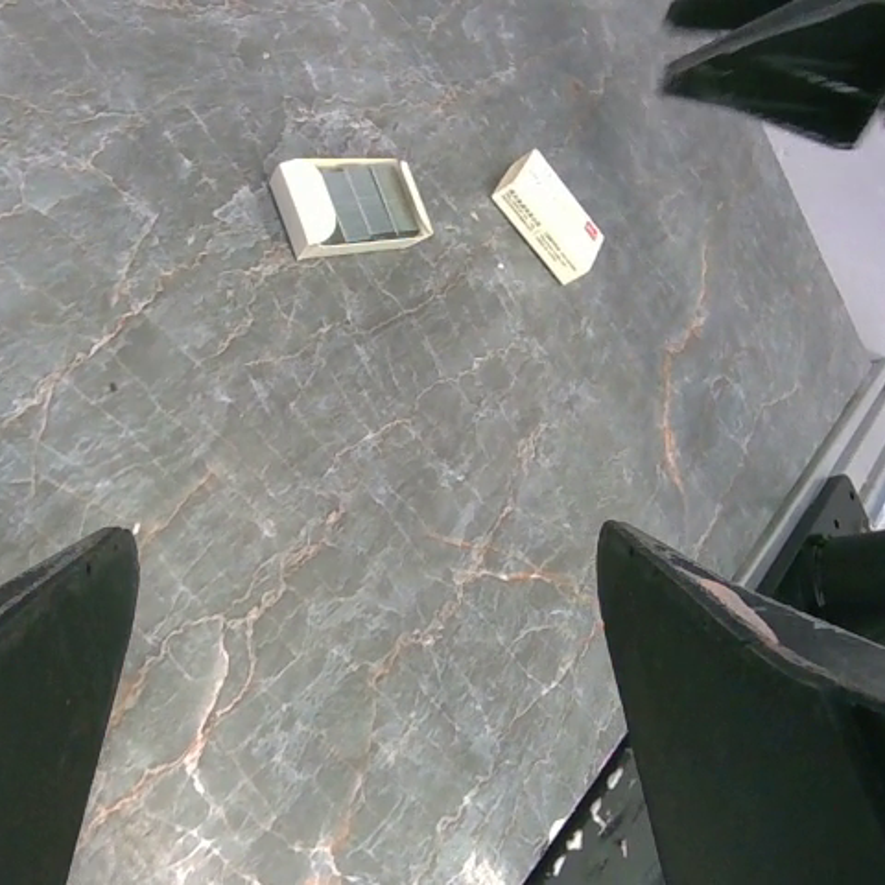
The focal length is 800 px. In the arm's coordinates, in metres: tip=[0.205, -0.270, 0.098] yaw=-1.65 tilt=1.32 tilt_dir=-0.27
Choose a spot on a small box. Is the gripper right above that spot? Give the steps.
Small box: pixel (531, 194)
Where the gripper would land: (166, 611)
Gap right in the image ~ 0.143 m
Gap up in the image ~ 0.195 m
Image right, in the arm's axes = (cos(yaw), sin(yaw)) = (cos(-1.65), sin(-1.65)) = (-0.079, -0.997)
Image up, in the arm's axes = (-sin(yaw), cos(yaw)) = (0.997, -0.079)
Move = gap right * image right + gap up * image up = 0.143 * (-0.079, -0.997) + 0.195 * (0.997, -0.079) = (0.183, -0.158) m
Goal = tip + move = (0.205, -0.270) + (0.183, -0.158) = (0.388, -0.428) m
Distance to move = sqrt(0.183**2 + (-0.158)**2) = 0.242 m
Lined up (within 0.02 m)? 0.242 >= 0.02, so no
